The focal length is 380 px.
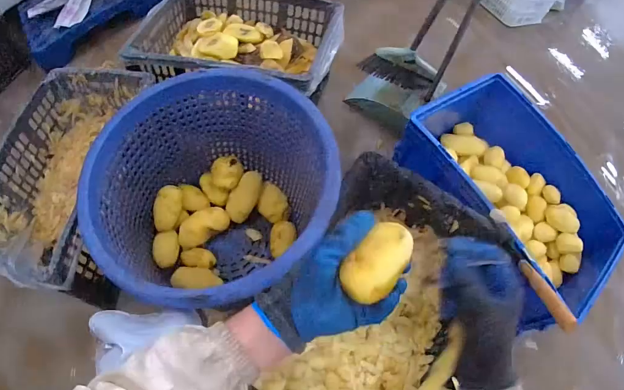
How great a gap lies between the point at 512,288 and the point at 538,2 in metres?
1.815

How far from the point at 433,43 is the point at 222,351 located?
1.792 metres

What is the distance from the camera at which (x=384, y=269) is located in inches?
14.29

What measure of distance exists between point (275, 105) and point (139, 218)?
15.31 inches

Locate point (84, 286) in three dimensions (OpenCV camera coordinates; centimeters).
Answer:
(-50.0, 17.0, 69.5)

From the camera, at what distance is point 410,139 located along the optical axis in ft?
2.847

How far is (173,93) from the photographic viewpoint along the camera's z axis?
27.55 inches

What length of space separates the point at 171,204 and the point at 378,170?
484 millimetres

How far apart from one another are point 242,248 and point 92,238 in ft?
1.426

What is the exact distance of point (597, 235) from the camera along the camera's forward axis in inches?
33.15

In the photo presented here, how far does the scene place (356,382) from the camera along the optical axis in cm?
58.4

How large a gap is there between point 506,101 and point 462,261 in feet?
2.748

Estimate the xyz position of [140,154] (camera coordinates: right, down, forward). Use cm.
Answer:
(-36.0, -10.2, 74.0)

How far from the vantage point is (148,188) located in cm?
81.5

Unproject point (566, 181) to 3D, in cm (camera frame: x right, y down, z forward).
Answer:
(74.4, -8.4, 93.6)

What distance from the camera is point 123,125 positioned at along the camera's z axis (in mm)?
642

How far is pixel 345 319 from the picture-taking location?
0.370 metres

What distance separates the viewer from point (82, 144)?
0.900 meters
